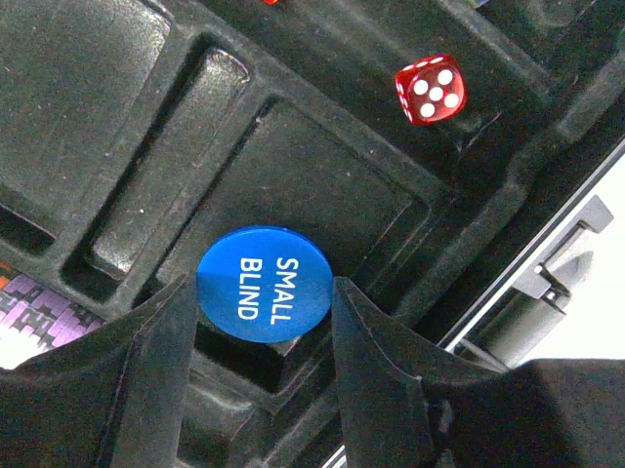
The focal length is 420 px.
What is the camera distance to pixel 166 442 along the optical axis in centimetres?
10.0

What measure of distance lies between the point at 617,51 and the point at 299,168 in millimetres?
101

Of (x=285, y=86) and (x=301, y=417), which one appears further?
(x=301, y=417)

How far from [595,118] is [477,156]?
3.4cm

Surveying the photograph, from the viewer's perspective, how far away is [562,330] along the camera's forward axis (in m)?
0.202

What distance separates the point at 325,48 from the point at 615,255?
15.3 centimetres

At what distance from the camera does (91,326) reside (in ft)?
0.480

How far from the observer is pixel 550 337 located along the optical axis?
0.203 metres

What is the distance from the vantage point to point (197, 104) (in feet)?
0.484

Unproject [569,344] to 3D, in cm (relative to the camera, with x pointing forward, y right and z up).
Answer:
(20.5, 11.9, -5.1)

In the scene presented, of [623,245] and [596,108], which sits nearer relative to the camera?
[596,108]

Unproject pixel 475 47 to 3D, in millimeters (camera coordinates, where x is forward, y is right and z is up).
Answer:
(136, 51, 59)

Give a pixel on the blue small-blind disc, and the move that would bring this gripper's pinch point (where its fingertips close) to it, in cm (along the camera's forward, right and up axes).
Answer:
(265, 283), offset (-0.4, 0.1, 0.1)

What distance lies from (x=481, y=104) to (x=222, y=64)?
0.299 ft

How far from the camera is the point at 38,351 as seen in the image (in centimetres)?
13.5

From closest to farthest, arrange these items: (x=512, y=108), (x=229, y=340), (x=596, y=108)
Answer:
(x=596, y=108) → (x=512, y=108) → (x=229, y=340)

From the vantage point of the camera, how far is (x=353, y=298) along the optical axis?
118 mm

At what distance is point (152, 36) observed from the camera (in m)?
0.140
